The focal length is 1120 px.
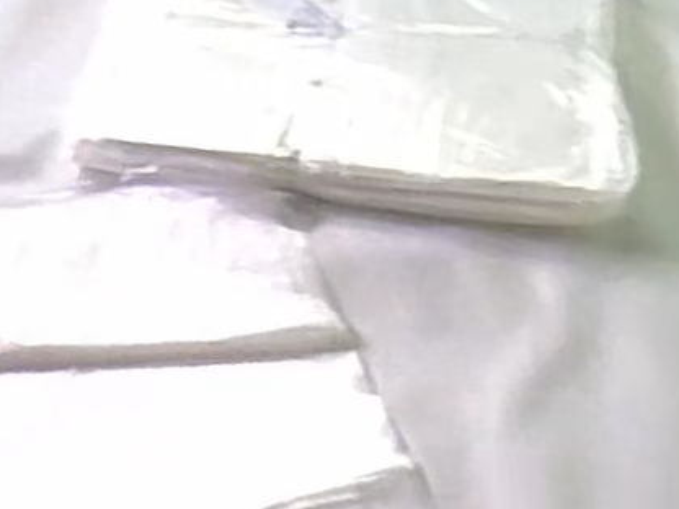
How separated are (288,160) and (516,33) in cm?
17.4

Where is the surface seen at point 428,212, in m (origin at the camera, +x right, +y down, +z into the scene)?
(0.052, -0.024, 0.663)

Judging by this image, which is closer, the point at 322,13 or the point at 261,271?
the point at 261,271

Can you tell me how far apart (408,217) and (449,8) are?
0.153 metres

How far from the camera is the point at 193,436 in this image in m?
0.580

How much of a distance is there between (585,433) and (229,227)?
0.222 meters

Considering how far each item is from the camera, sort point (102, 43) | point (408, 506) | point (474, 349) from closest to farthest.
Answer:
point (408, 506) → point (474, 349) → point (102, 43)

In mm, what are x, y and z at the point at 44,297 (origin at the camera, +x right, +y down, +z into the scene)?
(-160, 24, 604)

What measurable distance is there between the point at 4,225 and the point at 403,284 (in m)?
0.229

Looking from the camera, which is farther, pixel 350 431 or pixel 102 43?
pixel 102 43

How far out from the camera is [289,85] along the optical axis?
0.673 metres

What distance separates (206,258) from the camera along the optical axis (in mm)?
633

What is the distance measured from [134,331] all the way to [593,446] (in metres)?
0.245

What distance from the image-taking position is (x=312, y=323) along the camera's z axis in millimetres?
614

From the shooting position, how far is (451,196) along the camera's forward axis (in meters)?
0.655

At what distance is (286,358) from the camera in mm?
608

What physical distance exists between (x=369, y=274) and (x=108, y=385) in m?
0.157

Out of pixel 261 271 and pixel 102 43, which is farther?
pixel 102 43

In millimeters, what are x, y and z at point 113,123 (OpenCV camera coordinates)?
(-135, -79, 663)

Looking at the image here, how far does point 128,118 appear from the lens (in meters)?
0.663

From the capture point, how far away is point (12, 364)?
1.920 feet

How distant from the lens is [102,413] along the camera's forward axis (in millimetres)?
581

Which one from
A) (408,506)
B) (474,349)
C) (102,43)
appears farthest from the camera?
(102,43)
